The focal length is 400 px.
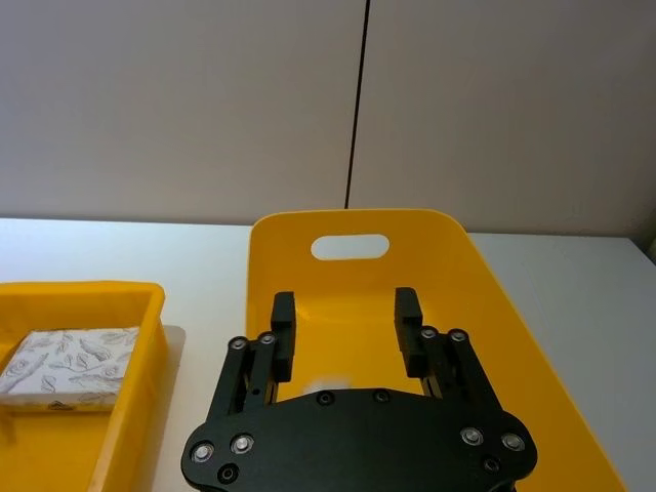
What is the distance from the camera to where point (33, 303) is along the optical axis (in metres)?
0.337

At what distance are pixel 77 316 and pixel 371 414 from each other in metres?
0.332

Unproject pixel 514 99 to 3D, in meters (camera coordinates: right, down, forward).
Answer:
(0.201, -0.159, 0.436)

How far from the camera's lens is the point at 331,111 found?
442 mm

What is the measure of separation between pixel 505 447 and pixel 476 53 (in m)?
0.402

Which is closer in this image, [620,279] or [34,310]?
[34,310]

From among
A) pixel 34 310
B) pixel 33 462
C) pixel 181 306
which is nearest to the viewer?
pixel 33 462

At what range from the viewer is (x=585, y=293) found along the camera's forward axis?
501 mm

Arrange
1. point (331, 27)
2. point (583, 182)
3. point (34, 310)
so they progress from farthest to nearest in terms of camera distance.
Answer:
point (583, 182) → point (331, 27) → point (34, 310)

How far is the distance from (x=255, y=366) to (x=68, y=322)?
0.973 feet

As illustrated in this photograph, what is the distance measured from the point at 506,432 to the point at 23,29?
499mm

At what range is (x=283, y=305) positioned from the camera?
16.3cm

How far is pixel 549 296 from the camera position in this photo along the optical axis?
1.623ft

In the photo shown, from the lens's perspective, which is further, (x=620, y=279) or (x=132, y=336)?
(x=620, y=279)

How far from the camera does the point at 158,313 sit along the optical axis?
333 mm

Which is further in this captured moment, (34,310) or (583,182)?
(583,182)

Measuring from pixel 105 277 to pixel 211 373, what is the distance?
179 mm

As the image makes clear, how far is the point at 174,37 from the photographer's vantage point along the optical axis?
1.266 ft

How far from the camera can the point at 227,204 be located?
521 millimetres

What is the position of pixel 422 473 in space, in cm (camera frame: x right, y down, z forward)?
(2.3, 5.5, 9.7)

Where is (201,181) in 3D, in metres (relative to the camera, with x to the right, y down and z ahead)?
(-0.158, -0.079, 0.496)

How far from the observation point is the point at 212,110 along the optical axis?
1.431 feet

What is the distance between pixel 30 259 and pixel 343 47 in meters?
0.417
